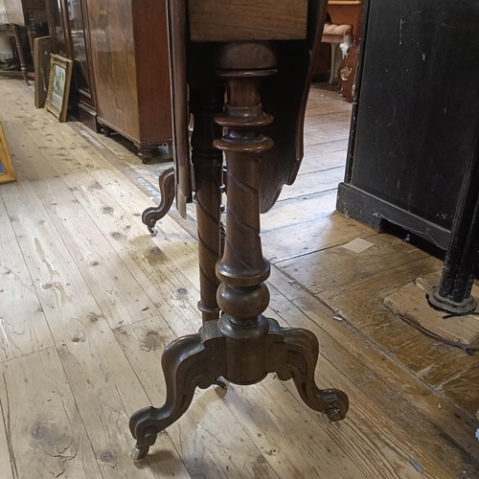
The carved scroll foot near (x=179, y=385) is at a depth of 1.30 meters.
The spiral carved column near (x=237, y=275) and the framed artwork leaning on floor near (x=58, y=86) differ in depth, and the closer of them is the spiral carved column.
For point (x=196, y=171) versus point (x=199, y=11), closer to the camera is point (x=199, y=11).
Point (x=400, y=246) and the turned wooden column near (x=207, y=190) differ in depth, and the closer of them is the turned wooden column near (x=207, y=190).
Point (x=175, y=362) lies at roughly 1.29 meters from the camera.
The estimated distance from the turned wooden column near (x=207, y=190) to the carved scroll foot near (x=179, y=385) is 0.37 meters.
